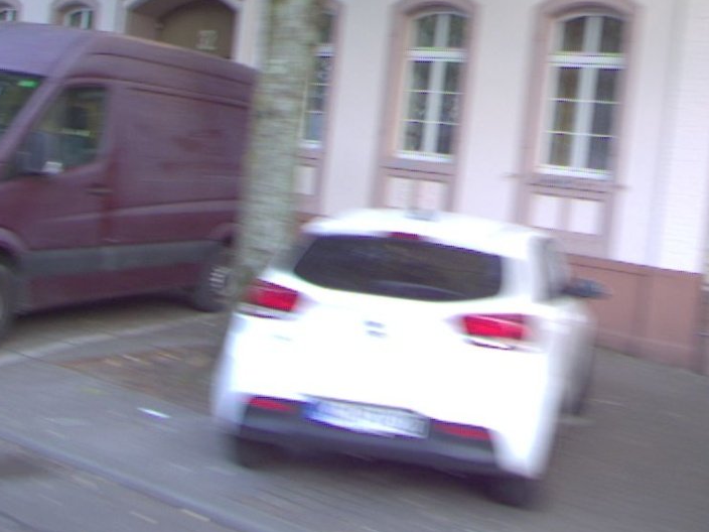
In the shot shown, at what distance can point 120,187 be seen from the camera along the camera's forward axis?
9.18 meters

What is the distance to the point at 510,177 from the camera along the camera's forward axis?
11724mm

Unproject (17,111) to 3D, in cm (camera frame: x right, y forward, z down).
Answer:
(-292, 949, -133)

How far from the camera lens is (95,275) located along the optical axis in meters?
9.03

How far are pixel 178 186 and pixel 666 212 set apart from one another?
16.4 feet

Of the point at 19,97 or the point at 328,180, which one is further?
the point at 328,180

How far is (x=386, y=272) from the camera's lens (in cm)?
517

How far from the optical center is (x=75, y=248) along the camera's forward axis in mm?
8745

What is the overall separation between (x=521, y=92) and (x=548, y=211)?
4.69 feet

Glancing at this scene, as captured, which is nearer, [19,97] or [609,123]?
[19,97]

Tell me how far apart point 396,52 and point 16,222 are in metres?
6.11

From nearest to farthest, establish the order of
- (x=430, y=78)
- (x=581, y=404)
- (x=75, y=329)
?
(x=581, y=404) < (x=75, y=329) < (x=430, y=78)

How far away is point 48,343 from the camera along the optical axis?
28.4 feet

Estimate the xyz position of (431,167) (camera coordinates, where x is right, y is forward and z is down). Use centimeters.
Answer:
(99, 1252, -119)

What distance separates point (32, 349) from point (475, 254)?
4.58 m

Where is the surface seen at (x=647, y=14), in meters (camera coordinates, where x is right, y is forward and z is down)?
(3.23, 10.56, -2.69)

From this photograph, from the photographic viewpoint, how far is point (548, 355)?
16.7 feet

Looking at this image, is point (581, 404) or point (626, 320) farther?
point (626, 320)

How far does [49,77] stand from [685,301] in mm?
6353

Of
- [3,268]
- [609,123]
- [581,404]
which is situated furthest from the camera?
[609,123]

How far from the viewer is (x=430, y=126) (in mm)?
12773

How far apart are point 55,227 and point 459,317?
465 cm

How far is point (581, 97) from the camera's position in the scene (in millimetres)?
11690
